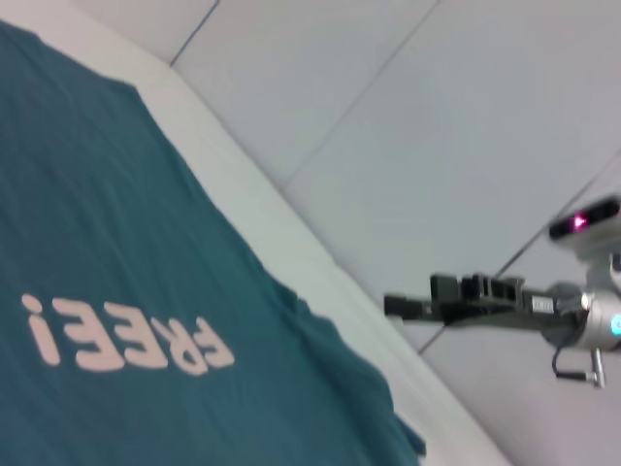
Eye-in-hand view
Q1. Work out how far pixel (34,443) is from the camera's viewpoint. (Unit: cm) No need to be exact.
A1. 27 centimetres

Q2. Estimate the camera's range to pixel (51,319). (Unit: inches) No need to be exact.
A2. 14 inches

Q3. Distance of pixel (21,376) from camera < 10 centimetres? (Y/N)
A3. N

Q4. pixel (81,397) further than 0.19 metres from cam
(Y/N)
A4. Y

